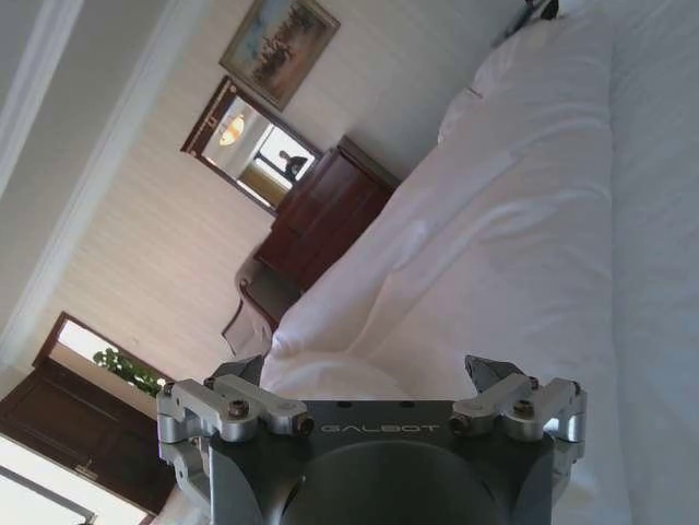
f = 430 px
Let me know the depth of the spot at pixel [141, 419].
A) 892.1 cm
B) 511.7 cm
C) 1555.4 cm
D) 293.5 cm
B

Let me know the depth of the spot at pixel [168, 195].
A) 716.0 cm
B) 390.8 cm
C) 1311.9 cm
B

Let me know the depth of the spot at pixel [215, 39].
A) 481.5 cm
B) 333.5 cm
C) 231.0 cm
B

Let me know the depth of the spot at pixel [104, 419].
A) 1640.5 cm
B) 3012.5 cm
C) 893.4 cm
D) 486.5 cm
D

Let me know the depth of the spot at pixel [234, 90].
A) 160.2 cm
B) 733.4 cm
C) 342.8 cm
C

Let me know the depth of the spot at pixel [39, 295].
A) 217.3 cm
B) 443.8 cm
B

